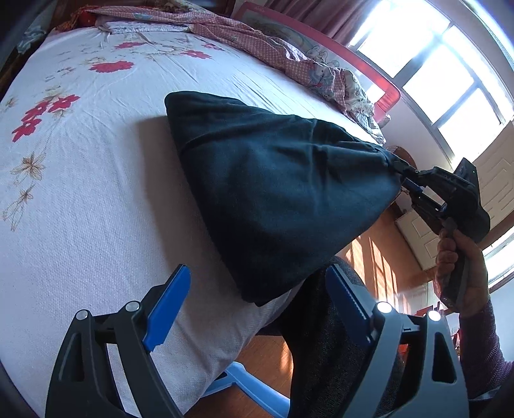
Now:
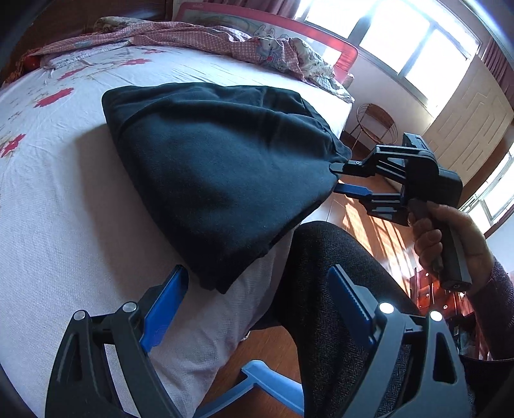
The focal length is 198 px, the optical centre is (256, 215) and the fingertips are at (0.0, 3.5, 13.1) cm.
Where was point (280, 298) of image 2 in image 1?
[292, 313]
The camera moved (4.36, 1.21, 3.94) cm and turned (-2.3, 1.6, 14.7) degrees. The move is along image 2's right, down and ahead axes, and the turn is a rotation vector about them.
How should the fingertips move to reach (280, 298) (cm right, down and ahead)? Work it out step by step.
Match in image 1: (292, 313)
Lens distortion: too large to triangulate
Depth ≈ 21.7 cm
Right of the camera ≈ 2.8 cm
Down from the camera ≈ 9.8 cm
Offset = (right, down, depth) - fingertips = (2.8, 9.8, 21.7) - (0.0, 3.5, 13.1) = (2.8, 6.3, 8.6) cm
Between the fingers? no
